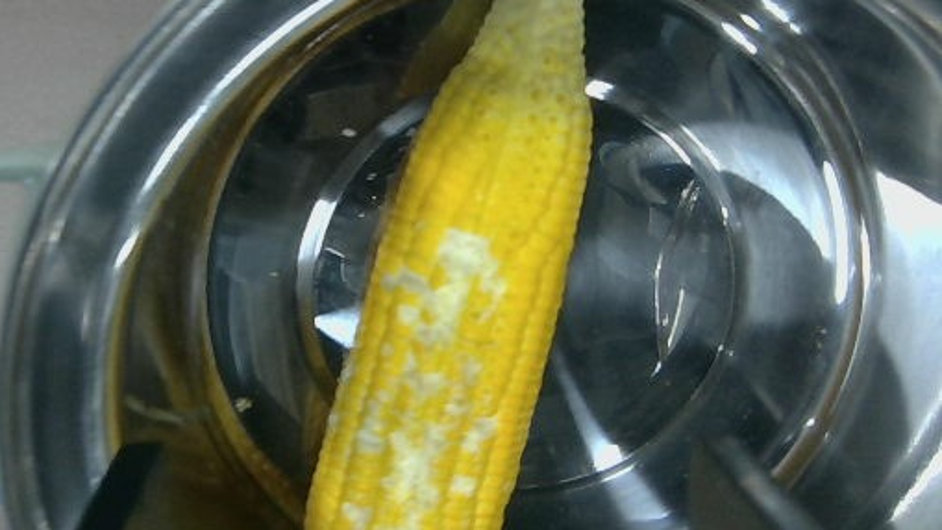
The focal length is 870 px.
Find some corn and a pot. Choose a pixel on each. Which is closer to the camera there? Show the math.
Corn: at (437, 390), depth ≈ 20.7 cm
Pot: at (754, 304), depth ≈ 25.9 cm
Depths: 20.7 < 25.9
Closer to the camera: corn
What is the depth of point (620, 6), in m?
0.234
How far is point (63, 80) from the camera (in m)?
0.282
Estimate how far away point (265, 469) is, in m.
0.248
